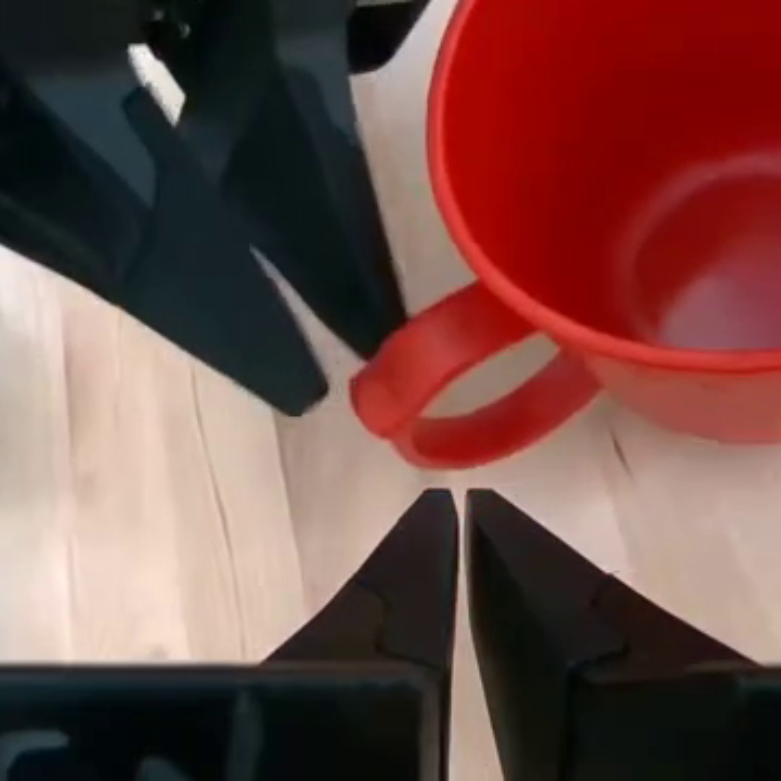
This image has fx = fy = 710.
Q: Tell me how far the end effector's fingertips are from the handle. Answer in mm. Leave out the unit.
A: 29
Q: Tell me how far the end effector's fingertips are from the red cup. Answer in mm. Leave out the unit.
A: 111
